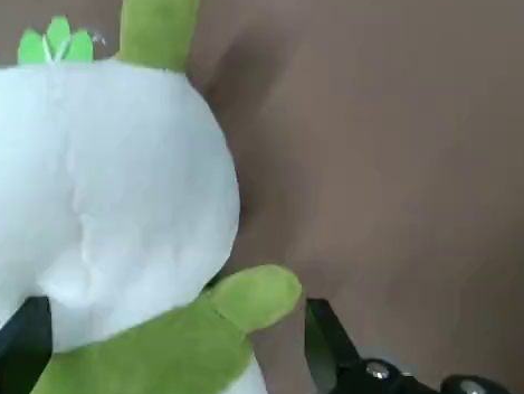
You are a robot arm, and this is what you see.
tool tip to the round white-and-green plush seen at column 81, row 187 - 5 centimeters.
